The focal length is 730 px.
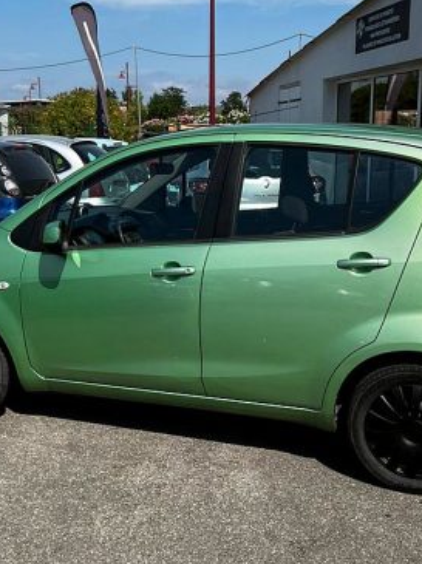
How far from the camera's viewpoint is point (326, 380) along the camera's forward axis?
340 cm

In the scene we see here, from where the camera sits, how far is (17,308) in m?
4.01

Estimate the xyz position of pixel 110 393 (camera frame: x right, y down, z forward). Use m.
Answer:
(-0.54, 0.60, 3.96)

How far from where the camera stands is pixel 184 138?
12.3 ft

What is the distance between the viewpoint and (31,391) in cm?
424

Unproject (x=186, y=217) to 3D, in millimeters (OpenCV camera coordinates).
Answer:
(-126, -332, 3707)

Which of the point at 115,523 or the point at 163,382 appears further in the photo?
the point at 163,382

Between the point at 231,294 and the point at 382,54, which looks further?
the point at 382,54

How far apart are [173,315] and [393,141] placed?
1345 millimetres

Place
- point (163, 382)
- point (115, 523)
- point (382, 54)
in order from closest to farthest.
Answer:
point (115, 523)
point (163, 382)
point (382, 54)

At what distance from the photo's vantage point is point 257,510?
3.28 meters

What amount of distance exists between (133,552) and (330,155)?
77.7 inches

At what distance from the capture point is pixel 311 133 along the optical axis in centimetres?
350

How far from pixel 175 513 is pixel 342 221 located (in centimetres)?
152

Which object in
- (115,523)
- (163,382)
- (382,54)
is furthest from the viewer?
(382,54)

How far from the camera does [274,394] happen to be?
11.6 ft

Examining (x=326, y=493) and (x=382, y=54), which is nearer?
(x=326, y=493)

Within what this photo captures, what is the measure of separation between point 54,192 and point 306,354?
1.65m

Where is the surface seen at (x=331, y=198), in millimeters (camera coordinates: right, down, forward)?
(568, -393, 3398)

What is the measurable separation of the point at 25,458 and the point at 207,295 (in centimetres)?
131

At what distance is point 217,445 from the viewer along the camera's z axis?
3957 millimetres

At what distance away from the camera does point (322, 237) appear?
336cm

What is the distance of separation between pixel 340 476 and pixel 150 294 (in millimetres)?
1297
